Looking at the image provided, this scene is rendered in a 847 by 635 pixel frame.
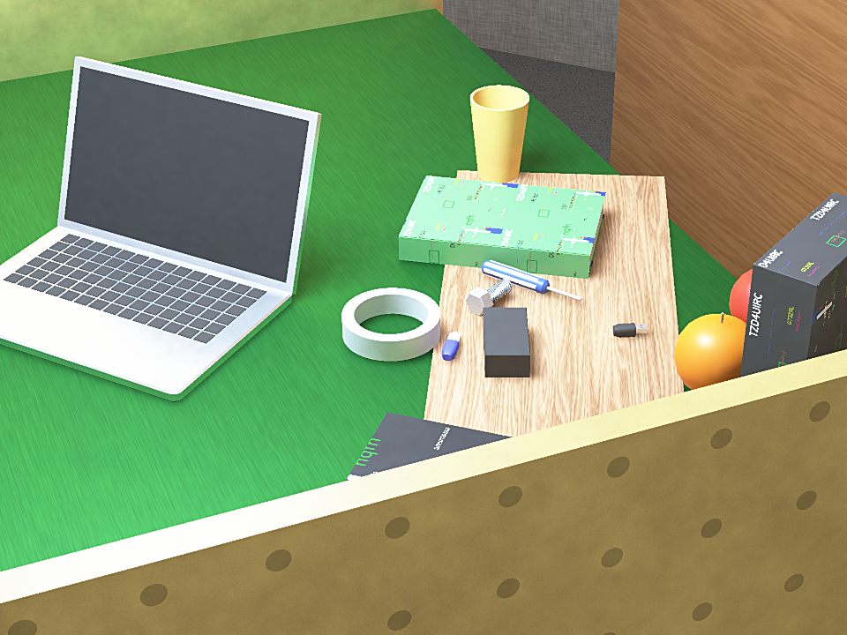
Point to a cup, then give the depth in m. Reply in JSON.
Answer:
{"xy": [498, 130], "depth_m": 1.903}

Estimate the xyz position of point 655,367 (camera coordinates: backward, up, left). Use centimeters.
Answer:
(-162.2, -4.9, -22.9)

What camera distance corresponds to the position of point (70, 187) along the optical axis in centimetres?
183.6

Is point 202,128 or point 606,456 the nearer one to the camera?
point 606,456

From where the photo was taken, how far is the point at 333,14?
235.3 cm

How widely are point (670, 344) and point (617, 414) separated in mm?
860

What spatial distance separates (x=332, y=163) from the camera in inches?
78.73

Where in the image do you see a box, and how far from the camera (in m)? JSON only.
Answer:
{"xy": [505, 342], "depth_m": 1.611}

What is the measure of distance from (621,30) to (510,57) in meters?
1.775

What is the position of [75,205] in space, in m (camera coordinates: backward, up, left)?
(-1.836, 0.126, 0.389)

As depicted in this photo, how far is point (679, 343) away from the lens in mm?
1559

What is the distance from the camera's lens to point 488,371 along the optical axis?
1.605 m

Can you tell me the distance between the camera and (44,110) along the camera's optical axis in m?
2.132

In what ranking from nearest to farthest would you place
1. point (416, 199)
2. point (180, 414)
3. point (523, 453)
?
point (523, 453) < point (180, 414) < point (416, 199)

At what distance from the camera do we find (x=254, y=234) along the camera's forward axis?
1.735 m

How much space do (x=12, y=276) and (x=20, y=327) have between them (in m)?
0.103

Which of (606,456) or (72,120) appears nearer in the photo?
(606,456)

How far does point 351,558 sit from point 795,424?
0.796ft

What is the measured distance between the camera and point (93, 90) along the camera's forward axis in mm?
1800
